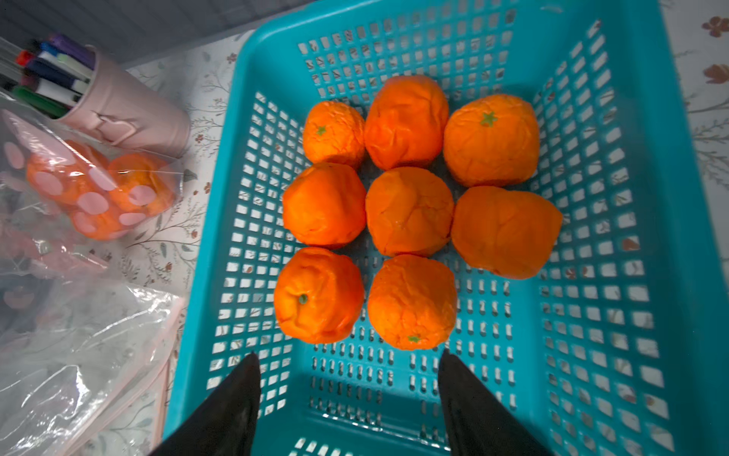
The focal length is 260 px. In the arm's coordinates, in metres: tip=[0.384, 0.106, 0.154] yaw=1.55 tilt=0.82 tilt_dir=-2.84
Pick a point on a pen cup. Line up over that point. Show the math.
Pen cup: at (130, 115)
Going straight down, the gripper lands at: (395, 342)
Gap right in the image ≈ -0.310 m
Gap up in the image ≈ 0.227 m
Image right, in the arm's axes = (cos(yaw), sin(yaw)) = (cos(1.55), sin(1.55)) = (0.021, 1.000)
Image up, in the arm's axes = (-sin(yaw), cos(yaw)) = (-1.000, 0.021)
Move = gap right · image right + gap up · image up = -0.310 · (0.021, 1.000) + 0.227 · (-1.000, 0.021) = (-0.234, -0.305) m
Goal = tip + move = (0.384, 0.106) + (-0.234, -0.305) = (0.150, -0.199) m
Length of the move = √((-0.234)² + (-0.305)²) = 0.384 m
Lined up to begin with (within 0.02 m)? 0.384 ≥ 0.02, so no
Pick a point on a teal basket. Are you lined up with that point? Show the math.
Teal basket: at (615, 220)
Going straight down, the gripper lands at: (395, 342)
Gap right in the image ≈ 0.119 m
Gap up in the image ≈ 0.061 m
Image right, in the arm's axes = (cos(yaw), sin(yaw)) = (cos(1.55), sin(1.55)) = (0.021, 1.000)
Image up, in the arm's axes = (-sin(yaw), cos(yaw)) = (-1.000, 0.021)
Move = gap right · image right + gap up · image up = 0.119 · (0.021, 1.000) + 0.061 · (-1.000, 0.021) = (-0.059, 0.120) m
Goal = tip + move = (0.384, 0.106) + (-0.059, 0.120) = (0.325, 0.226) m
Length of the move = √((-0.059)² + 0.120²) = 0.134 m
Lined up (within 0.02 m)? 0.134 ≥ 0.02, so no
